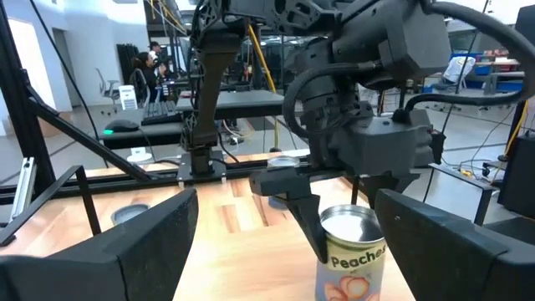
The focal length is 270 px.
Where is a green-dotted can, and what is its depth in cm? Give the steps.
Pixel: (349, 275)
Opposite edges: (328, 252), (384, 256)
Apparent size = sqrt((384 - 328)**2 + (256 - 252)**2) = 56 px
Actual size ~ 5.4 cm
Distance = focal length * actual size / apparent size = 270 * 5.4 / 56 = 26.0 cm
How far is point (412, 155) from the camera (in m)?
0.22
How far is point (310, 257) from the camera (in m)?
0.37
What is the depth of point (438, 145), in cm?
257.5
